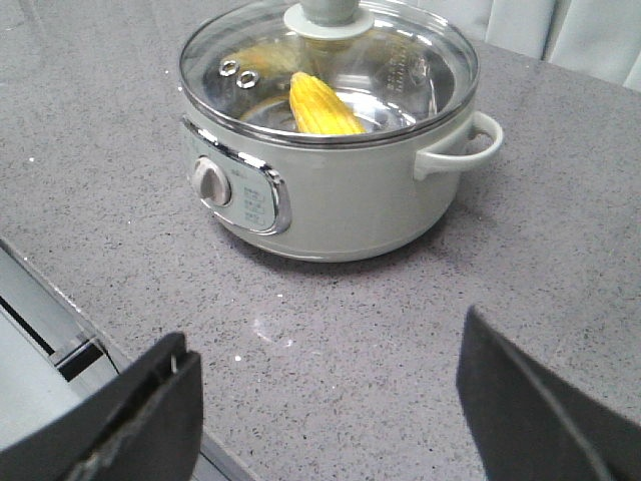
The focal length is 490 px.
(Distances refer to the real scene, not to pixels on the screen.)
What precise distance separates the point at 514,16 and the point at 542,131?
0.672 ft

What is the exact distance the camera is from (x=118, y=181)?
50.5 cm

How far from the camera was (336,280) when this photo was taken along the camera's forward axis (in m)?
0.416

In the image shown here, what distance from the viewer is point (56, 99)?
24.16 inches

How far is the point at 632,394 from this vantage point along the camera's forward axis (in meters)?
0.346

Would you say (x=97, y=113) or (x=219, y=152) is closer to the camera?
(x=219, y=152)

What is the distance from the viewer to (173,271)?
42.3 cm

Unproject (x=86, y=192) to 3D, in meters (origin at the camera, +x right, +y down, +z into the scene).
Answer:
(-0.229, -0.036, 0.494)

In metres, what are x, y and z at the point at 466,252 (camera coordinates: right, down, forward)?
(0.132, 0.021, 0.438)

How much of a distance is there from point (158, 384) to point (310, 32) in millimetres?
323

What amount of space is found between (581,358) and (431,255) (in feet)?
0.450

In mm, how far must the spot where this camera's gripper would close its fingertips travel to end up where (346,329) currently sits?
270

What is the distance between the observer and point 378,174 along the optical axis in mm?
340

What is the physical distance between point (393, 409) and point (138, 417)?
0.282 m

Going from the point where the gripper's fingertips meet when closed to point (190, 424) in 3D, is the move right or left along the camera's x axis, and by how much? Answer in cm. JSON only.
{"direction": "left", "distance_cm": 3.1}

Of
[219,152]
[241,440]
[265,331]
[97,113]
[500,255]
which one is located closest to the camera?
[241,440]

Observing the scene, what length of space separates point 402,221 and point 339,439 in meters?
0.163

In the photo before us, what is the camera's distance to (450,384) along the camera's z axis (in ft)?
1.150

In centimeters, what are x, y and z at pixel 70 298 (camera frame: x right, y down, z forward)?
(-20.1, 5.6, 40.5)

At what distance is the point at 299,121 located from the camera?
44.5cm

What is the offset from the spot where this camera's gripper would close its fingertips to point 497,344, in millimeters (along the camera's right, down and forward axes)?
(33, -9, -17)

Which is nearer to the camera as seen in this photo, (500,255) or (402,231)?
(402,231)

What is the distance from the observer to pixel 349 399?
34.3 centimetres

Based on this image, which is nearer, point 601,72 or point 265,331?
point 265,331

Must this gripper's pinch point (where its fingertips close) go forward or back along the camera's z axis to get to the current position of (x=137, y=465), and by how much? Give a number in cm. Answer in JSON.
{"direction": "back", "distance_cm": 3.4}

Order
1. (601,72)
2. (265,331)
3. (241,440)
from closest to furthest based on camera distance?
(241,440) < (265,331) < (601,72)

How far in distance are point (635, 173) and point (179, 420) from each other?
0.553m
